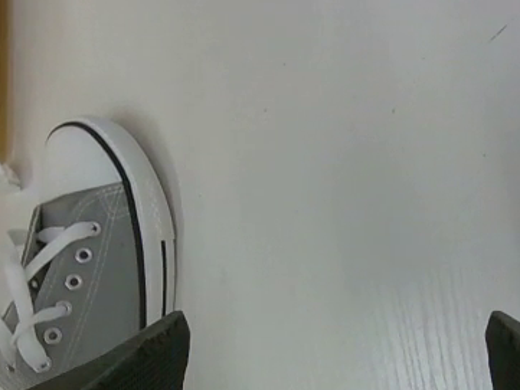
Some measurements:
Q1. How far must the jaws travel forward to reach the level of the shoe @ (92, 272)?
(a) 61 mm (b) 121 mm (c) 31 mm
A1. b

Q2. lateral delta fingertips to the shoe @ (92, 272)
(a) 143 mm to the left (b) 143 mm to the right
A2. a

